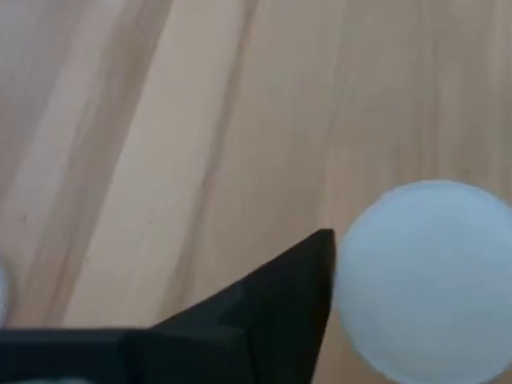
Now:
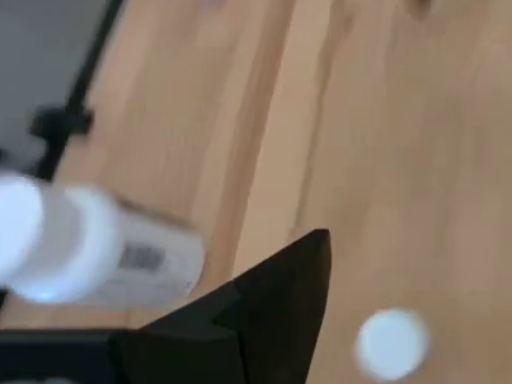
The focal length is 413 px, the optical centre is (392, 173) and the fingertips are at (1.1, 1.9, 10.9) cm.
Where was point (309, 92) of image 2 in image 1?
[227, 15]
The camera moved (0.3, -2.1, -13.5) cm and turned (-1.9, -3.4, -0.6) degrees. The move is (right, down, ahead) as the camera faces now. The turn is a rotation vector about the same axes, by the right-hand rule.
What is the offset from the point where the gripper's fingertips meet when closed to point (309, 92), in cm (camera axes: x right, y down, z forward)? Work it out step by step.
Same point in image 1: (227, 15)
Lens distortion: small
Without the rotation = (227, 15) rotated by (1.9, 3.4, 0.6) degrees = (255, 1)
Parallax in y = 1 - 92 = -91 px
Pixels from centre = 1 - 173 = -172 px
Depth = (focal length × move down - pixels from centre × move ahead) / parallax = (413 × (-2.1) - (-172) × (-13.5)) / (-91) = (-867.3 - 2322) / (-91) = -3189.3 / (-91) = 35.0 cm
Right of the camera = (x - centre x) × depth / focal length = (309 - 392) × 35.0 / 413 = -7.0 cm
Down from the camera = (y - centre y) × depth / focal length = (92 - 173) × 35.0 / 413 = -6.9 cm
From the fingertips = (right, down, depth) - fingertips = (-7.0, -6.9, 35.0) - (1.1, 1.9, 10.9) = (-8.1, -8.8, 24.1) cm
Between the fingers? no
